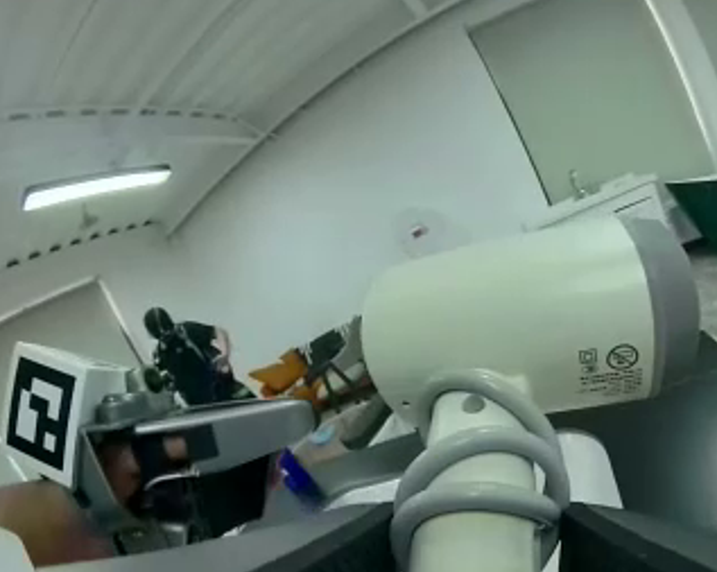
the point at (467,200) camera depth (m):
2.75
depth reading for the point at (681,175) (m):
1.88
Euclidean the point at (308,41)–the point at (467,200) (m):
1.76
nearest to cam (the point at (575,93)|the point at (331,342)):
point at (575,93)
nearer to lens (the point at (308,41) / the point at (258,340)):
point at (308,41)
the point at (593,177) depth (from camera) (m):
2.25
